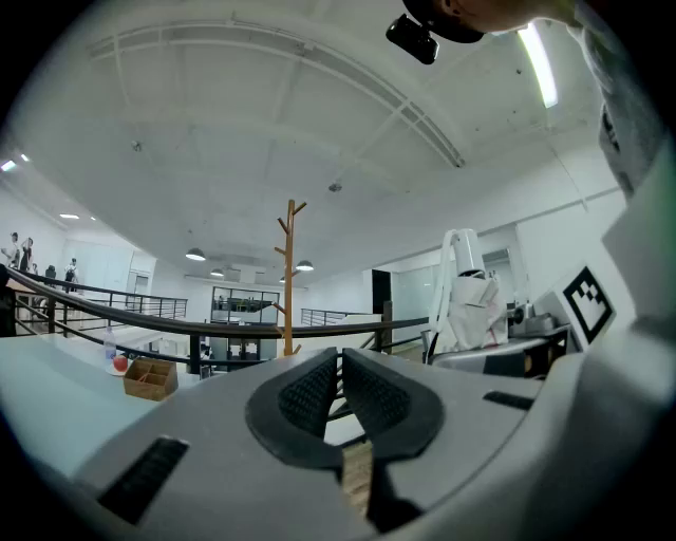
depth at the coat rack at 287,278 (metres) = 0.7
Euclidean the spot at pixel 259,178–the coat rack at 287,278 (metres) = 3.1
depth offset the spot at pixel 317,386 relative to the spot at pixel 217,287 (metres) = -6.0
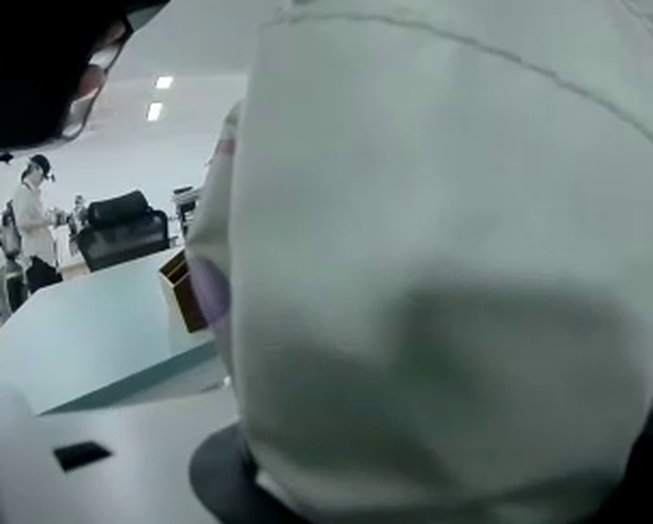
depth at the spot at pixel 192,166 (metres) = 6.2
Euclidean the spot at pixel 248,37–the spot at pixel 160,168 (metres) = 3.6
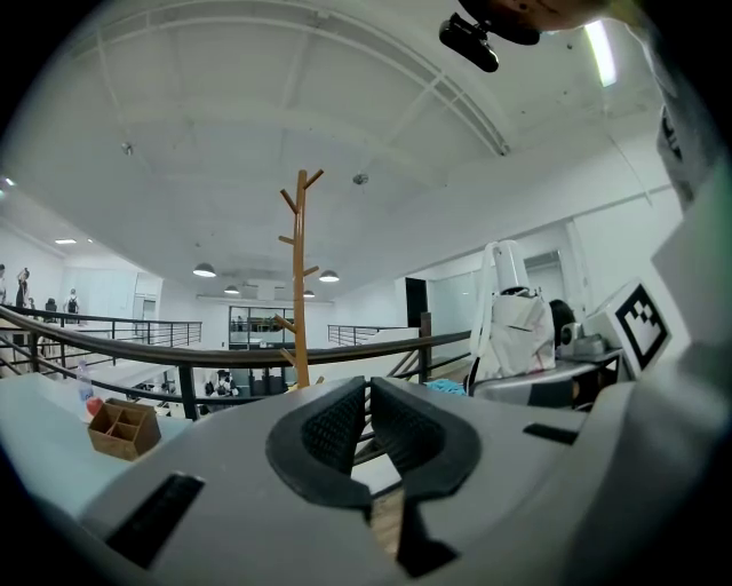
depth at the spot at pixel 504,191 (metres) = 2.0
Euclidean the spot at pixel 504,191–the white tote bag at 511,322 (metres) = 3.2
